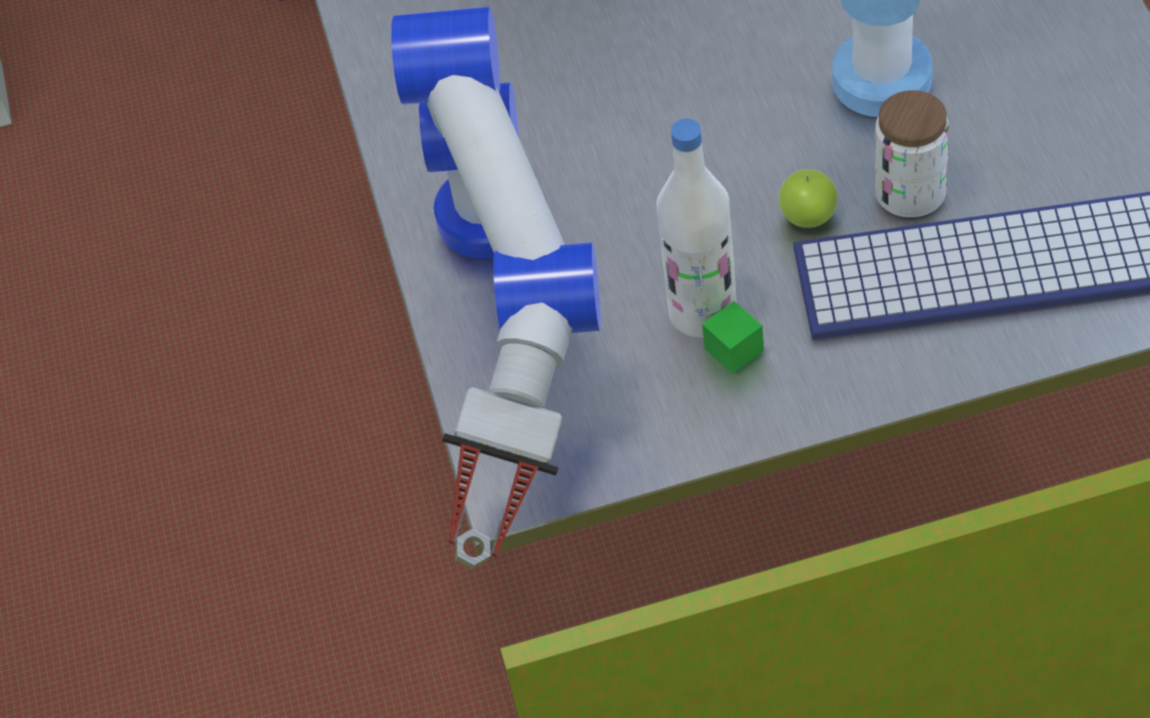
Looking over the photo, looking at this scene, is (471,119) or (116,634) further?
(116,634)

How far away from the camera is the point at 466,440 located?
2244mm

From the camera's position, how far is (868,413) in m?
2.43

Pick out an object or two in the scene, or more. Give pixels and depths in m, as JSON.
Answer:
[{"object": "nut", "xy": [477, 538], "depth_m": 2.215}, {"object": "bottle", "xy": [694, 235], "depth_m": 2.367}]

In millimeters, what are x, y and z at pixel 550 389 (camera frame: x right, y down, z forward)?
(-27, 34, 2491)

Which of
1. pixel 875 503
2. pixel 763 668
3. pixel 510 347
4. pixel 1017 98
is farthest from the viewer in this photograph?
pixel 875 503

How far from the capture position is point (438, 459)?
3.33 m

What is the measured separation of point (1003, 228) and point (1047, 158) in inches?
5.05

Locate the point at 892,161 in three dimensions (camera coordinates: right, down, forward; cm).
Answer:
(34.8, -21.7, 250.6)

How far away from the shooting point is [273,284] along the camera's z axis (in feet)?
11.65

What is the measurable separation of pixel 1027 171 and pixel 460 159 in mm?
696

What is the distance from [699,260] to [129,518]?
1.25 meters

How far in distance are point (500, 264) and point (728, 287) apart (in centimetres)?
30.1

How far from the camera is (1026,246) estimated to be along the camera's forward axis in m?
2.52

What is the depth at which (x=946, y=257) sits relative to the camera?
2521mm

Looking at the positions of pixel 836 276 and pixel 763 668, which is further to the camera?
pixel 836 276

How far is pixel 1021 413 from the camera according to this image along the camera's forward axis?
10.732 feet

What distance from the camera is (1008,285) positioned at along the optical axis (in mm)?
2489
